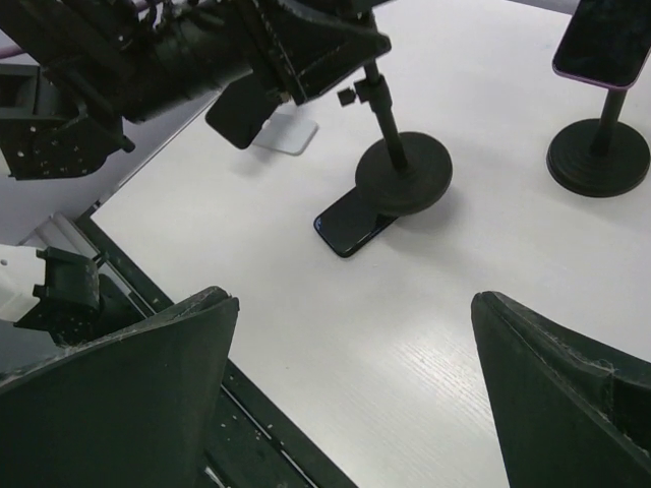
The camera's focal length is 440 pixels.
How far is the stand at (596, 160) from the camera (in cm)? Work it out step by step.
True size ≈ 11.0 cm
Edge pixels: (565, 186), (634, 129)
Size in the image = √((634 − 565)² + (186 − 129)²) = 89 px
Depth = focal length × true size / size in the image = 440 × 11.0 / 89 = 54.4 cm
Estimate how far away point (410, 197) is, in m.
0.482
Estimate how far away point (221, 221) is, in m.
0.632
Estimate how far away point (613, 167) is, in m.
0.505
